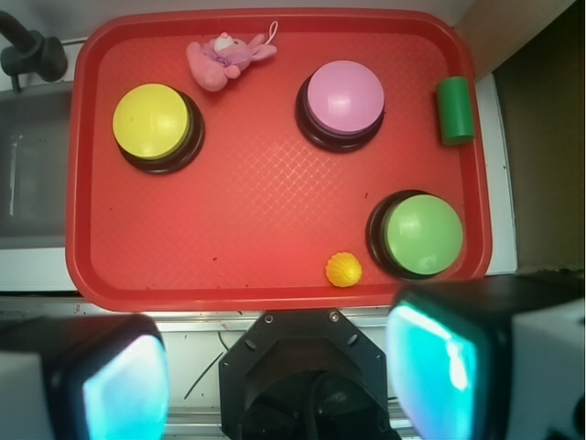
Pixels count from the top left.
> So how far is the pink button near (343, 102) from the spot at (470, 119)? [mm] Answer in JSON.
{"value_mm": 133}
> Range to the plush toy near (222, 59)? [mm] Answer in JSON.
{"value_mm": 283}
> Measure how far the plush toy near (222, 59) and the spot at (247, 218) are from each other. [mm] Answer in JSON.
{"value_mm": 155}
